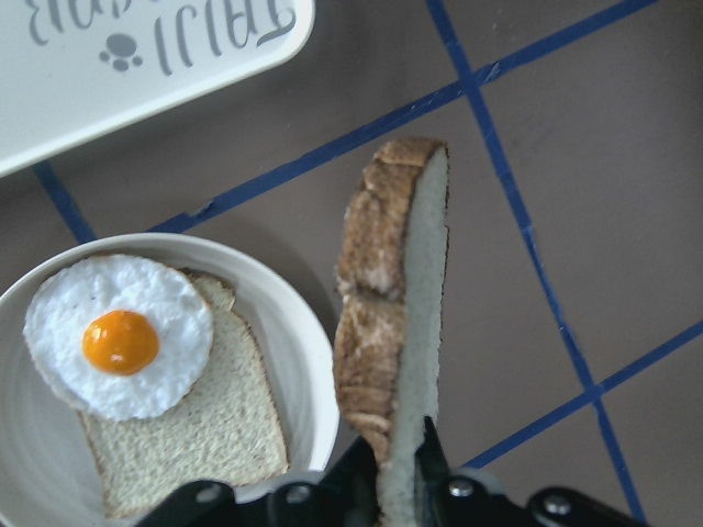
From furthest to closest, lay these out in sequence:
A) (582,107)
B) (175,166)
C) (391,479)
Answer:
(582,107), (175,166), (391,479)

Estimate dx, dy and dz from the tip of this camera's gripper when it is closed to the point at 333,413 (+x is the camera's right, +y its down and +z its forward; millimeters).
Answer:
(-25, 31, 141)

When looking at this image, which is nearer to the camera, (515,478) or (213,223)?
(213,223)

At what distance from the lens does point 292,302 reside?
286 millimetres

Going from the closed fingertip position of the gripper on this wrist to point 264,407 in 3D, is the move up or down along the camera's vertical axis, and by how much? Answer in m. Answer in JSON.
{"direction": "down", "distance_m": 0.026}

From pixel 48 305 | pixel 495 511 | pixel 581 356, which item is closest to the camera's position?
pixel 495 511

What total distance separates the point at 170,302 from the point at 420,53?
20.4cm

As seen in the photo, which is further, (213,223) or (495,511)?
(213,223)

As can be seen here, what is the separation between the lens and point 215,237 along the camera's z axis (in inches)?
11.62

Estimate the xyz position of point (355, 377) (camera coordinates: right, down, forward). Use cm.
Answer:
(-0.1, 3.1, 13.3)

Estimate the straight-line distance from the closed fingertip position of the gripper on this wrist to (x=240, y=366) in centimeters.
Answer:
15.3

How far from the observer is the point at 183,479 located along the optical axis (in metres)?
0.291

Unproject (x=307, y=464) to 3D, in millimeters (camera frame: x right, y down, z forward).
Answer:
(-31, 124, 307)

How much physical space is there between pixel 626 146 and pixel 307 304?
242 mm

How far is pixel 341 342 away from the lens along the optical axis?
13.6 cm

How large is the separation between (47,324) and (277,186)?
0.461 feet

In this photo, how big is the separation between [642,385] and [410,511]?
313 millimetres

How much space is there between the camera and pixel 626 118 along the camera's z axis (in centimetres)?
34.4

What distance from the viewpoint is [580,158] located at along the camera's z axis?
340mm

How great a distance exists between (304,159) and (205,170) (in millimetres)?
57

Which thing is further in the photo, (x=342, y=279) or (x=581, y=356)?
(x=581, y=356)

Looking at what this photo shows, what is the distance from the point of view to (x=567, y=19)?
32.4 centimetres

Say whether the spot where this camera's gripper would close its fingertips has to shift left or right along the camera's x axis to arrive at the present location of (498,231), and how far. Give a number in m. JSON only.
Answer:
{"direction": "right", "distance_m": 0.081}

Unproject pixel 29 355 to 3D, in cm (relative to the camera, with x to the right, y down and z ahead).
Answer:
(-17.9, 5.2, 27.6)

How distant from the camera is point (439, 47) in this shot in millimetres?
308

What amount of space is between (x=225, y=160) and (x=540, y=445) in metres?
0.291

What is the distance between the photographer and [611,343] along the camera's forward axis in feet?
1.200
